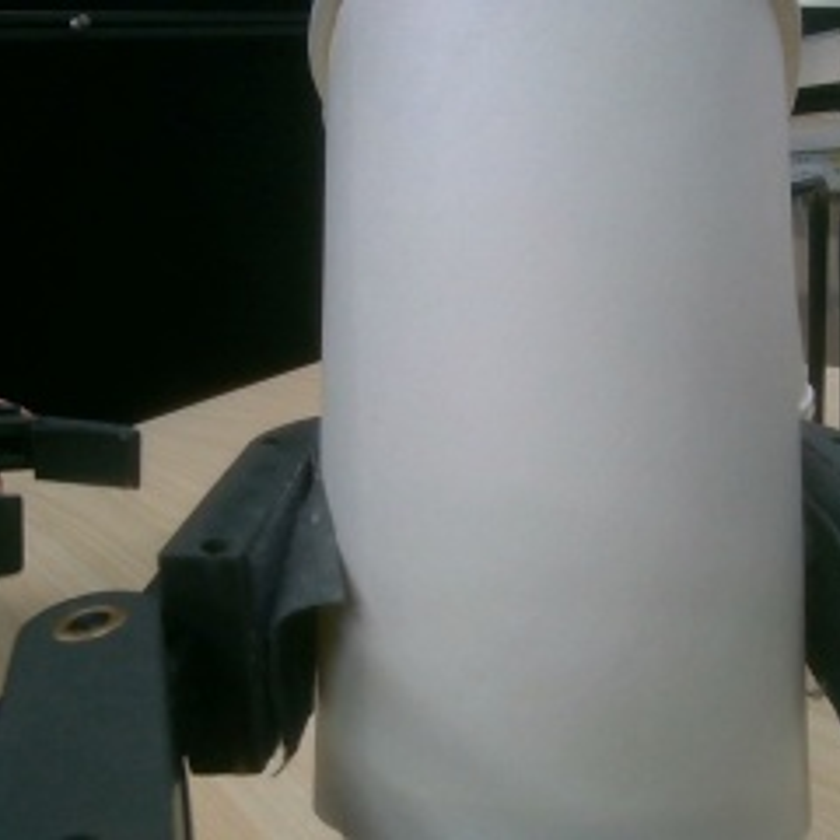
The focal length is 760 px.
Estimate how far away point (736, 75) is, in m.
0.07
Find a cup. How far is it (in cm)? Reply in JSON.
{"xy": [565, 421], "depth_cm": 6.8}
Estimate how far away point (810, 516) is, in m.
0.09
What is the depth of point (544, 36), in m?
0.07
